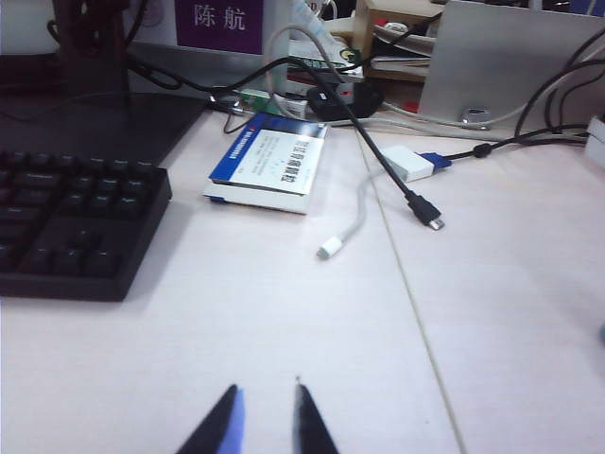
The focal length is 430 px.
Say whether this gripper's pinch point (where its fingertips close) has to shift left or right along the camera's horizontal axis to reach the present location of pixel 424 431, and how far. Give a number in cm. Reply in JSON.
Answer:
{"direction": "right", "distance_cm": 7.2}

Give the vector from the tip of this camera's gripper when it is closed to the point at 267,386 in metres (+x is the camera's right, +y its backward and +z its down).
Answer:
(-0.016, -0.154, 0.053)

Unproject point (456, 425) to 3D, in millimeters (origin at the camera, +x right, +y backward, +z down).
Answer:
(81, -241, 110)

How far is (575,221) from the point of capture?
1.453 feet

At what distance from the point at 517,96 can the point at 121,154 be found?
1.727ft

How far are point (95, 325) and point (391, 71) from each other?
532 mm

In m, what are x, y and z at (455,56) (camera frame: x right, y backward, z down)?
(0.195, -0.582, -0.232)

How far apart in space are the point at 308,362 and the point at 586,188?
0.43m

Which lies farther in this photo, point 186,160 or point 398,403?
point 186,160

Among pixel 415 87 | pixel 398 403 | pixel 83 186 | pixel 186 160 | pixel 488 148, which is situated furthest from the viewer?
pixel 415 87

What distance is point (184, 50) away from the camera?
0.56 m

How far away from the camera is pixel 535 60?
578mm

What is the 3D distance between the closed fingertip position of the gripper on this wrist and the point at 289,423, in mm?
152

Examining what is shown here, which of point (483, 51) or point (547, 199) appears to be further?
point (483, 51)

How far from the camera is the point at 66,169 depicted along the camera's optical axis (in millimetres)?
342

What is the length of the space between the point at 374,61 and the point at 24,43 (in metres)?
0.47

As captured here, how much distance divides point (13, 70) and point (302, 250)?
448 mm

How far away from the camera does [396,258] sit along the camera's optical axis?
1.183 ft

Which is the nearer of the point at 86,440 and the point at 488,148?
the point at 86,440

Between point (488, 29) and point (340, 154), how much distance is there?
260 mm

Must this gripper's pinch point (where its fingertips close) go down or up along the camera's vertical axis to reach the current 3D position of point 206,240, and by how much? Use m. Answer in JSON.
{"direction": "up", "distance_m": 0.028}

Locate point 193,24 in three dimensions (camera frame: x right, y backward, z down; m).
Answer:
(-0.147, -0.541, -0.256)

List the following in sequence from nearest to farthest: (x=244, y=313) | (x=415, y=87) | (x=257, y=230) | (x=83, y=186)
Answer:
(x=244, y=313) → (x=83, y=186) → (x=257, y=230) → (x=415, y=87)

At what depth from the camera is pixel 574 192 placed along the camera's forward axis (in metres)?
0.50

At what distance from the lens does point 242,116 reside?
57.4 centimetres

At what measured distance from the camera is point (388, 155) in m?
0.50

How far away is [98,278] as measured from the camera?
0.28 m
